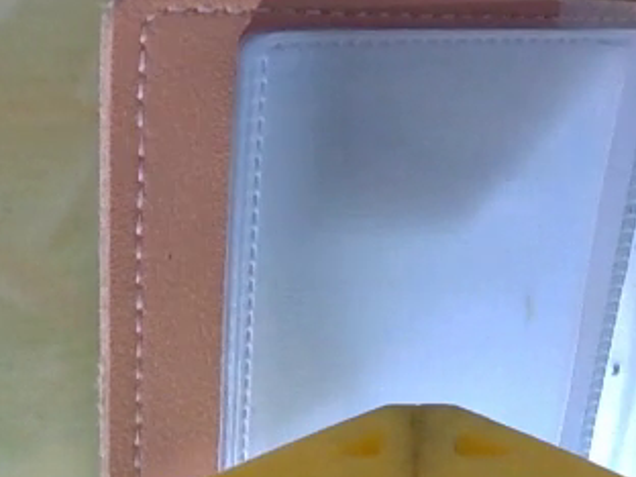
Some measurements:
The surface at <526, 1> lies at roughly 104 millimeters from the camera.
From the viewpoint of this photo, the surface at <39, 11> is 82 millimeters away.
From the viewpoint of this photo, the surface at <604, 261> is 115 millimeters away.
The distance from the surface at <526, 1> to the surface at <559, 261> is 37 millimeters.
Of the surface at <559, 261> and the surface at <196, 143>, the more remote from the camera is the surface at <559, 261>.
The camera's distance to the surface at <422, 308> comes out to 105 millimeters.
